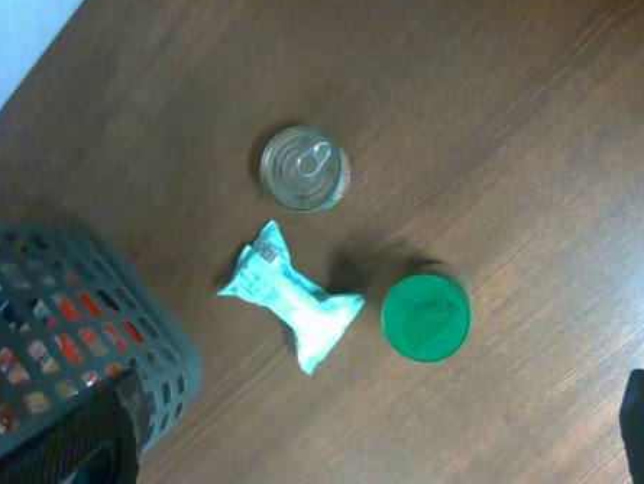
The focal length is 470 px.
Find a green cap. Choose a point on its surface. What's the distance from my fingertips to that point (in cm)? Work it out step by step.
Where the fingertips would meet: pixel (385, 394), depth ≈ 9.5 cm
Green cap: pixel (427, 303), depth ≈ 34.6 cm
Forward = object depth - fingertip depth = 34.6 - 9.5 = 25.1 cm
Right of the fingertips ≈ 3.0 cm
Down from the fingertips ≈ 2.5 cm
Total distance = sqrt(forward^2 + right^2 + down^2) = sqrt(25.1^2 + 3.0^2 + 2.5^2) = 25.4 cm
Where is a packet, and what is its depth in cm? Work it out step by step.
Position in the image: (269, 286)
Opposite edges: (240, 255), (337, 338)
Apparent span = sqrt((337 - 240)^2 + (338 - 255)^2) = 128 px
True span ≈ 11.9 cm
Depth = focal length * true span / apparent span = 470 * 11.9 / 128 = 43.7 cm
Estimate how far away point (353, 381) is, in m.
0.444
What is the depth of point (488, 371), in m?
0.420
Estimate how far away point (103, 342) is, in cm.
37.5
